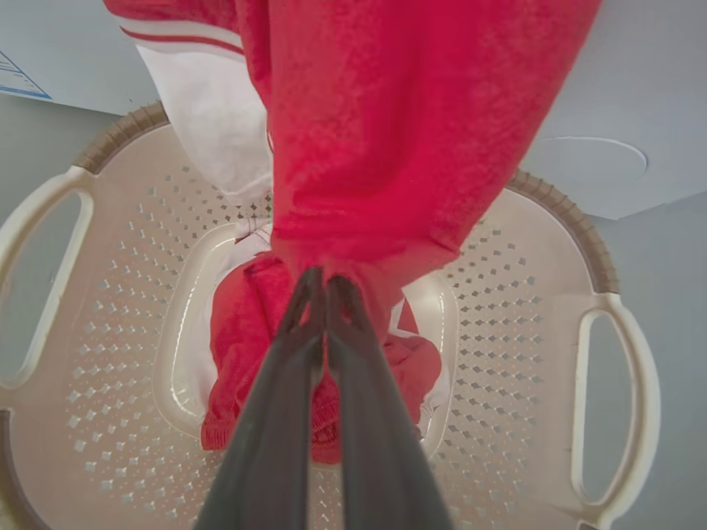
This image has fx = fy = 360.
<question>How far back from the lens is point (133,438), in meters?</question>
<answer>0.236</answer>
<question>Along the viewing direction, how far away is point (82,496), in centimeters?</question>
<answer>17.4</answer>
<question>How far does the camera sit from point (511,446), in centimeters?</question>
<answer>23.7</answer>
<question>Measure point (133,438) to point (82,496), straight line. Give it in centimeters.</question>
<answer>6.4</answer>
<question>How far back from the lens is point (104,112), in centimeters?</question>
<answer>32.3</answer>
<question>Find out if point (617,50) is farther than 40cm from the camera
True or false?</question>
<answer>false</answer>
